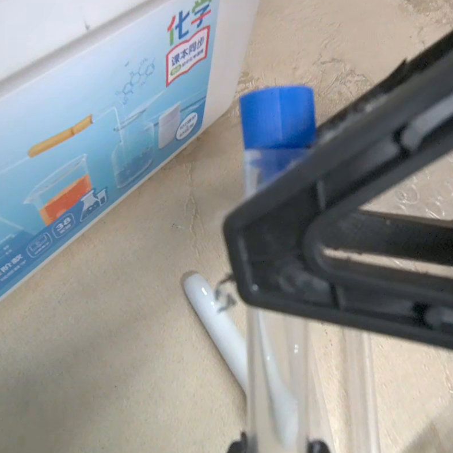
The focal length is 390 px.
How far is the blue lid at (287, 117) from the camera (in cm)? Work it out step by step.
Real size ≈ 1.4 cm
Edges: (241, 120), (314, 116)
Size in pixels = √((314 − 241)² + (120 − 116)²) = 73 px
Depth = focal length × real size ÷ size in pixels = 390 × 1.4 ÷ 73 = 7.5 cm
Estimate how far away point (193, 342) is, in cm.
21.2
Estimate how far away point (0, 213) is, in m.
0.147
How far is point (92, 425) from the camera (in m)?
0.186
